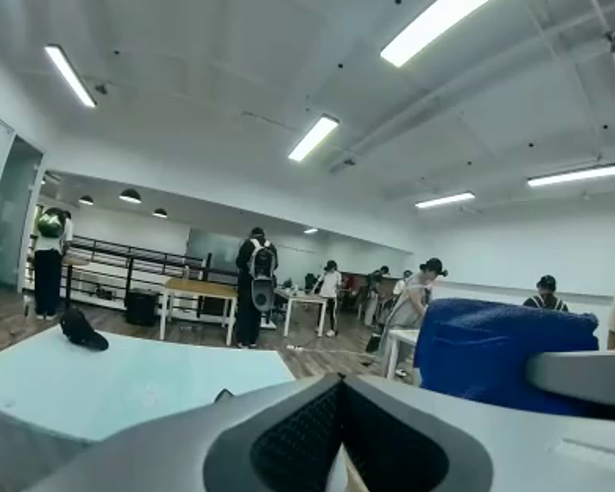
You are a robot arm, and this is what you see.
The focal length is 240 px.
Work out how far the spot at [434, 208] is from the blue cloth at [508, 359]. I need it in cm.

582.5 cm

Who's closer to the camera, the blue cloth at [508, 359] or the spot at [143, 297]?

the blue cloth at [508, 359]

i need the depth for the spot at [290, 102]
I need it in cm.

322.2 cm

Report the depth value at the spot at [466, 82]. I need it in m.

1.942 m

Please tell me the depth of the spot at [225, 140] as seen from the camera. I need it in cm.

409.1 cm

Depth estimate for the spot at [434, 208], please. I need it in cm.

509.7 cm

